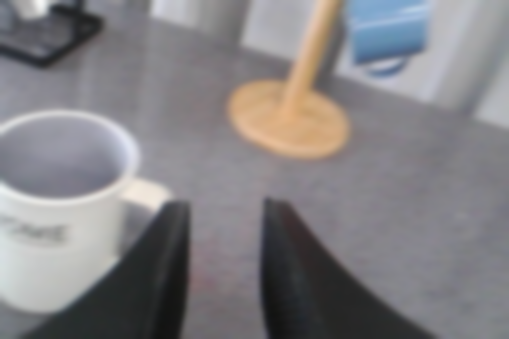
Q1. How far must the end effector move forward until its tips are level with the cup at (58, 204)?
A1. 0.121 meters

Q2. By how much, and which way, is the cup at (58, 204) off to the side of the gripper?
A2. left 0.086 meters

